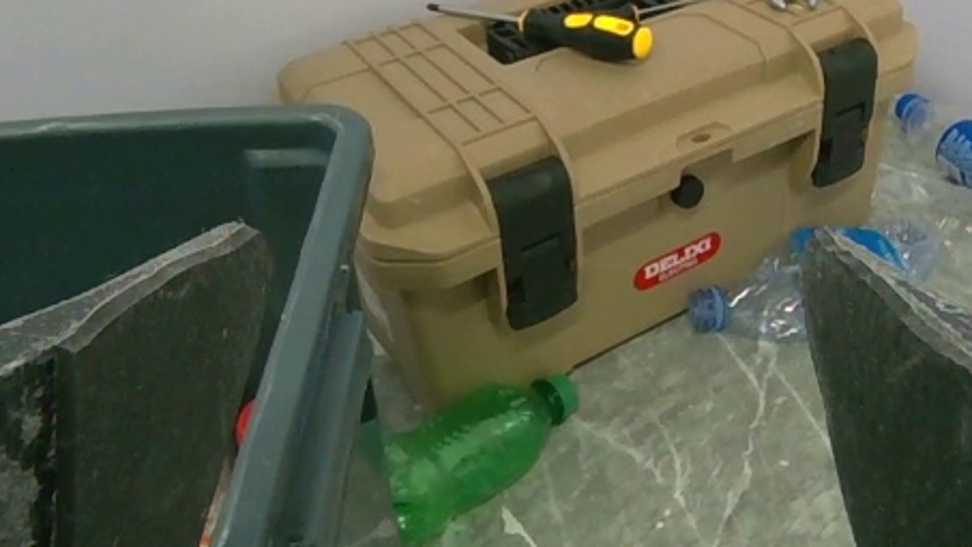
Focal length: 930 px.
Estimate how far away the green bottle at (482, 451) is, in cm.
56.9
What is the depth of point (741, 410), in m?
0.637
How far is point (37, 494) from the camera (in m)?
0.086
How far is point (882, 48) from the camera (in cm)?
67.1
